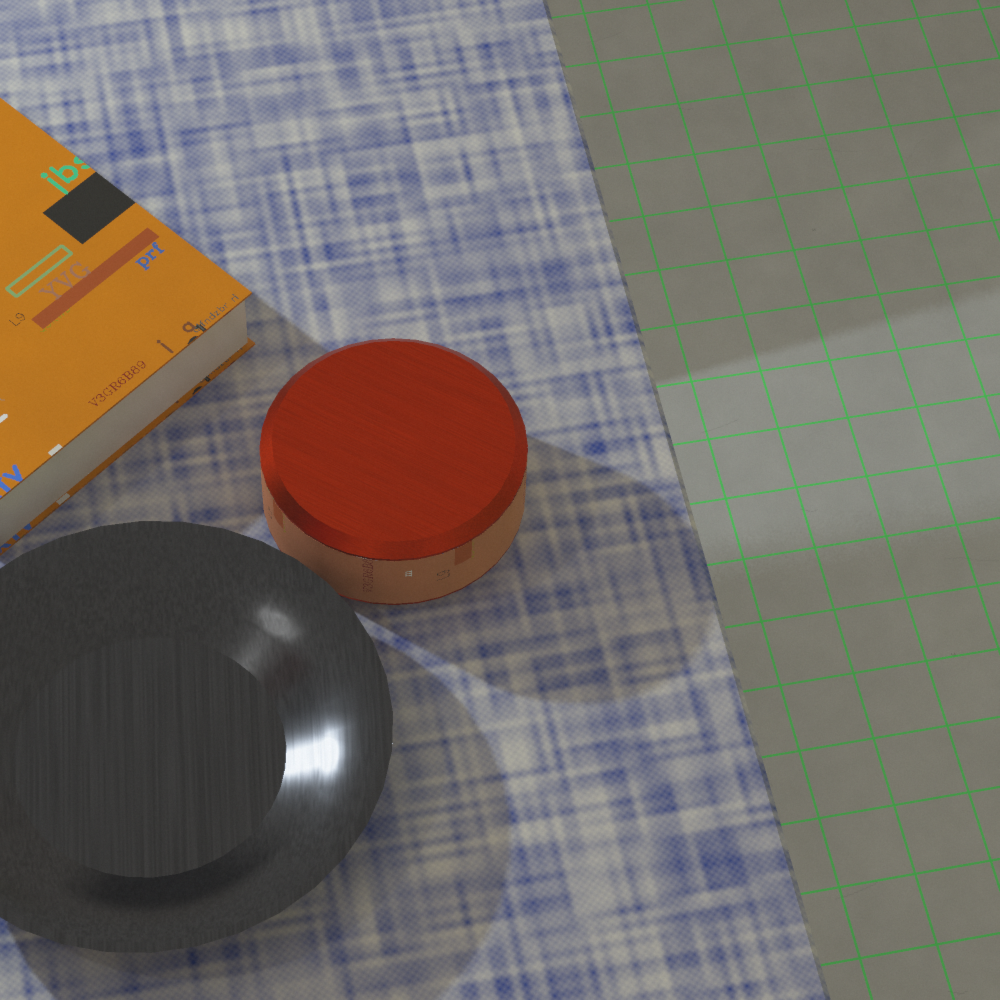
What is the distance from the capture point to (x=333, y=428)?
0.996 meters

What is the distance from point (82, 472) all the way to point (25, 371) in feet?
0.124

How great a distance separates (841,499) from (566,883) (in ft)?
3.821

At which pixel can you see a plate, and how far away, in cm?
(178, 735), 96.9 cm

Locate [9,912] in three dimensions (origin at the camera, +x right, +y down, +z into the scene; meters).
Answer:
(-0.143, 0.120, 0.916)

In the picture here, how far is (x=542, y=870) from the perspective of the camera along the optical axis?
951 mm

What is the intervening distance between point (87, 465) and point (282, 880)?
169 mm

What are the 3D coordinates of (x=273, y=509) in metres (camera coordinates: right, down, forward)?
(-0.071, 0.003, 0.992)

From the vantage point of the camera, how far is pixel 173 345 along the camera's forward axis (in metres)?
1.020

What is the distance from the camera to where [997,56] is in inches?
90.87

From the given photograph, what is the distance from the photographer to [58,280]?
1.033m

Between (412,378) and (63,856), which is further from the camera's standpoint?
(412,378)

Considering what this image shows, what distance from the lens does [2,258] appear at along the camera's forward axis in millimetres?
1037

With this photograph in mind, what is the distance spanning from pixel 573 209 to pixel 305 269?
0.096 m

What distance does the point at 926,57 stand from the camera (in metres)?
2.306

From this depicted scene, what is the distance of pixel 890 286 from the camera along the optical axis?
2188mm
